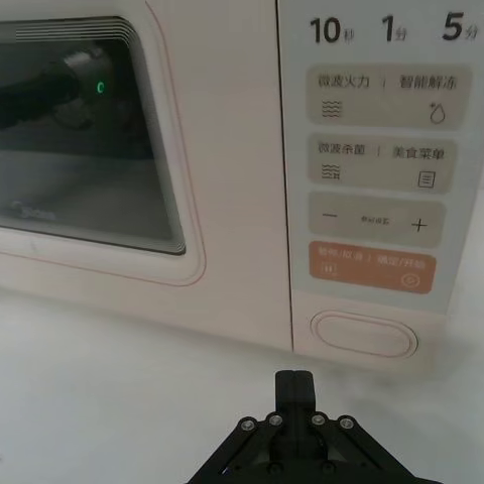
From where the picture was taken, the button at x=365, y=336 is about 21.7 cm away.
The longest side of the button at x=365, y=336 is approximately 5.6 cm.
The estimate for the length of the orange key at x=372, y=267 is 5.9 cm.
